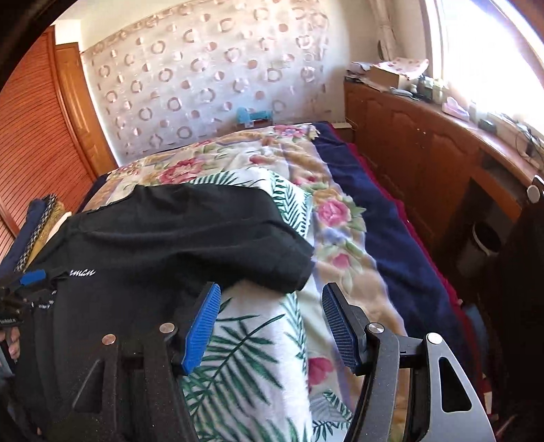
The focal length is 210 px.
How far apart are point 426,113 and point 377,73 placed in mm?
606

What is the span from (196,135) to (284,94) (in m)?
0.856

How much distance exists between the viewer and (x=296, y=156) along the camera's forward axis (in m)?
0.778

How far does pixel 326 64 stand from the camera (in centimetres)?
142.4

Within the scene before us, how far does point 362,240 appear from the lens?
0.411 meters

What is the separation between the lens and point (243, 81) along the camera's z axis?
1529 millimetres

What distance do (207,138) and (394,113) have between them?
1.534 meters

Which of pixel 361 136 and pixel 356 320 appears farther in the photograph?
pixel 361 136

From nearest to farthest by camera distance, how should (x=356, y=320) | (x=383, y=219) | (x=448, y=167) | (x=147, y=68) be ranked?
1. (x=356, y=320)
2. (x=383, y=219)
3. (x=448, y=167)
4. (x=147, y=68)

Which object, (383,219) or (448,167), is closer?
(383,219)

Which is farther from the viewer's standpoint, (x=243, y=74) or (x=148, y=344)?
(x=243, y=74)

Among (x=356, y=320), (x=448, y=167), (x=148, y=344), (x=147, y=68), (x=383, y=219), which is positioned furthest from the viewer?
(x=147, y=68)

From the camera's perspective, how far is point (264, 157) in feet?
2.715

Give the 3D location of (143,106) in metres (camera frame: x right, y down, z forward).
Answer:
(-1.170, -1.075, 1.508)

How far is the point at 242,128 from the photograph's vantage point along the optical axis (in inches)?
65.49

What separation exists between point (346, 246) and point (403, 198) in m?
1.034

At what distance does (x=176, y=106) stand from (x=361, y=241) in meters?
1.887

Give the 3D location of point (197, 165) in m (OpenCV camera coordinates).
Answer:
(-0.324, -0.245, 0.881)

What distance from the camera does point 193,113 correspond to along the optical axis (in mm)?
1648

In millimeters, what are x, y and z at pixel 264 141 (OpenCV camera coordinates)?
(-37, -382, 981)

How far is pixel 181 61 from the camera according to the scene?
1.323 metres

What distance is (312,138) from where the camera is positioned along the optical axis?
94.2 cm

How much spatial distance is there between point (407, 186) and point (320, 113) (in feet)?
3.374
